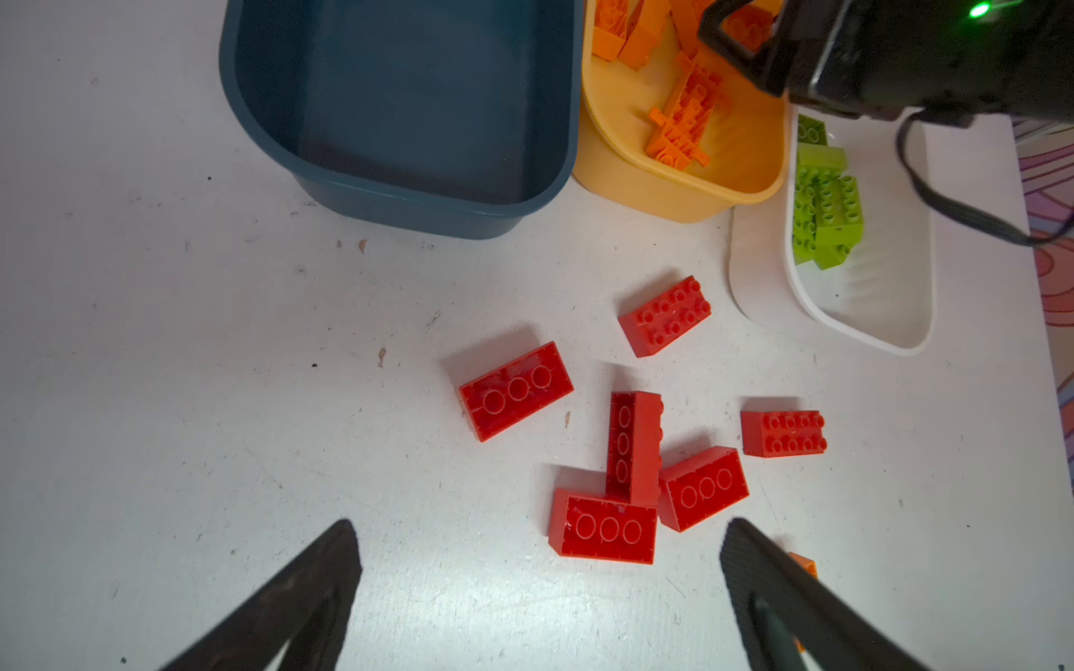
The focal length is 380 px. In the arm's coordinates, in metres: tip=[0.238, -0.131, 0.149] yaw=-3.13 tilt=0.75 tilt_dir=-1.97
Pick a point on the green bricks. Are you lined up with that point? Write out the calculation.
Green bricks: pixel (826, 203)
Going straight down, the gripper lands at: (453, 469)
Error right in the picture ≈ 0.308 m
Error up in the picture ≈ 0.197 m
Picture right, in the arm's axes = (cos(yaw), sin(yaw)) = (cos(-3.13), sin(-3.13)) = (-1.000, -0.012)
Picture up, in the arm's axes = (-sin(yaw), cos(yaw)) = (0.012, -1.000)
Move = error right × picture right + error up × picture up = 0.308 × (-1.000, -0.012) + 0.197 × (0.012, -1.000) = (-0.306, -0.201) m
Goal = tip + move = (0.238, -0.131) + (-0.306, -0.201) = (-0.068, -0.332) m
Length of the move = √((-0.306)² + (-0.201)²) = 0.366 m
Lined up (within 0.02 m)? 0.366 ≥ 0.02, so no
